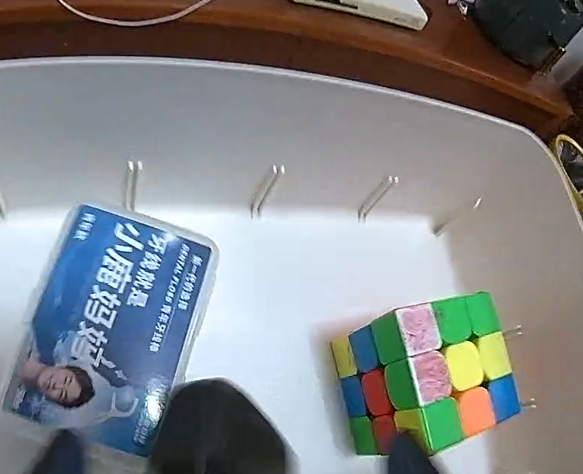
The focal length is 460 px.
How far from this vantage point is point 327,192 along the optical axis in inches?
8.24

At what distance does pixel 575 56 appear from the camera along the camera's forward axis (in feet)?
3.945

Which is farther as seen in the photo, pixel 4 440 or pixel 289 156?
pixel 289 156

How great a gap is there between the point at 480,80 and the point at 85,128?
1.040 metres

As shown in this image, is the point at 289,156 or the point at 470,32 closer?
the point at 289,156

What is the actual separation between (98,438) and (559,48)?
128.2 centimetres

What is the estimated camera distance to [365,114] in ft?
0.539

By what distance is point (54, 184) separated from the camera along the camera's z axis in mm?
159

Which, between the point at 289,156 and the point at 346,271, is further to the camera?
the point at 346,271

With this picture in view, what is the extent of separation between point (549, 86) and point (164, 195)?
131.4 centimetres

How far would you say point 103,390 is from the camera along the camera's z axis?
4.92 inches

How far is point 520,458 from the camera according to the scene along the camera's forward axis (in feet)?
0.616

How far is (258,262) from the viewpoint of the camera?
201mm

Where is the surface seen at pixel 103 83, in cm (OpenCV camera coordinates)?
(-5.5, -4.9, 12.4)

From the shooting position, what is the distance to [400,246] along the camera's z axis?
9.29 inches

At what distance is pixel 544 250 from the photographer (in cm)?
19.2

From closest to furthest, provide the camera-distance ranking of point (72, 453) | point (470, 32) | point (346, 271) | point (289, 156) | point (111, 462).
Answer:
1. point (72, 453)
2. point (111, 462)
3. point (289, 156)
4. point (346, 271)
5. point (470, 32)

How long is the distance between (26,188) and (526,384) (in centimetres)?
24.1

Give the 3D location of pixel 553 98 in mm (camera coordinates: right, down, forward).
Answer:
(749, -419, 1098)

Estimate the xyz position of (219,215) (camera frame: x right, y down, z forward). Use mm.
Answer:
(-32, -10, 203)

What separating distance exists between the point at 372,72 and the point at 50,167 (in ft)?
2.923

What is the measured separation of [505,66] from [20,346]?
48.15 inches

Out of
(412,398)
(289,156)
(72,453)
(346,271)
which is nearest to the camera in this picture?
(72,453)
